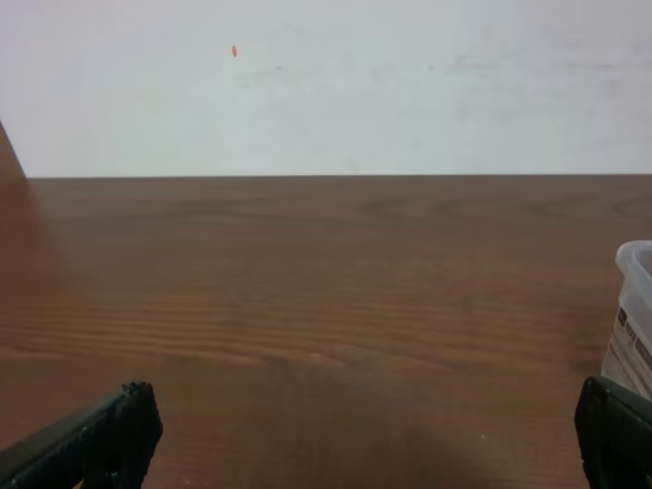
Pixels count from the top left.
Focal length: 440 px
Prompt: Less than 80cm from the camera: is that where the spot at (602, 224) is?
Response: yes

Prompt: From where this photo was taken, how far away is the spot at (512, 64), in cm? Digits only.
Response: 51.8

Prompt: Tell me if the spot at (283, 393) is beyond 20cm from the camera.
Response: yes

